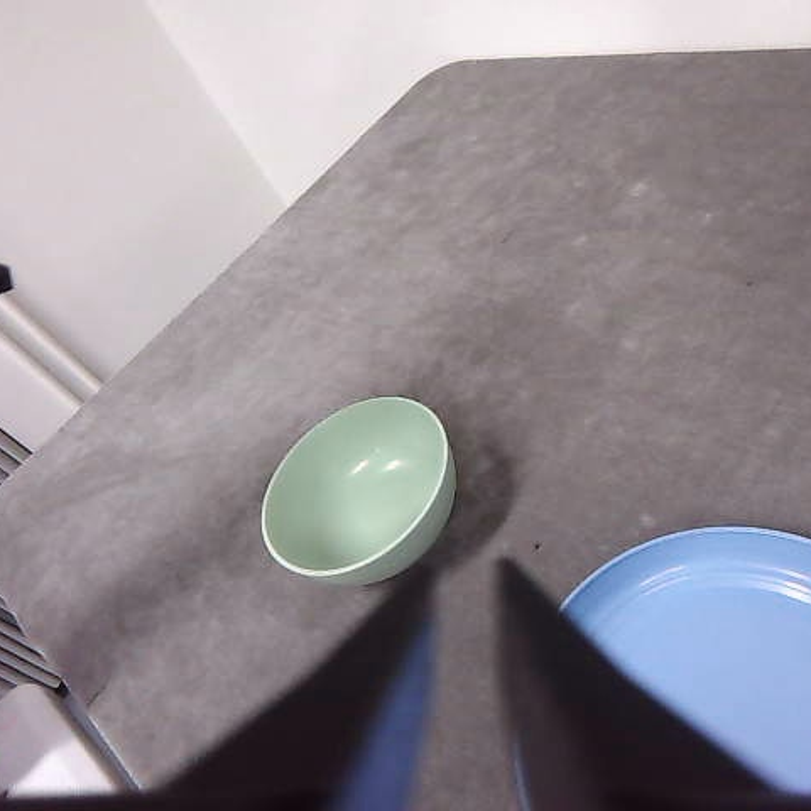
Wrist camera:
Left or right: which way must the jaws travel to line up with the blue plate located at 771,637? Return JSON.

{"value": "right"}

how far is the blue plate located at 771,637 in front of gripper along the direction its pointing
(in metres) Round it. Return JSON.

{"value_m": 0.21}

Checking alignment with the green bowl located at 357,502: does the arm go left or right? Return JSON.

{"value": "left"}

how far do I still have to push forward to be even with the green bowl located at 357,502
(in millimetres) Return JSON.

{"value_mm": 381}

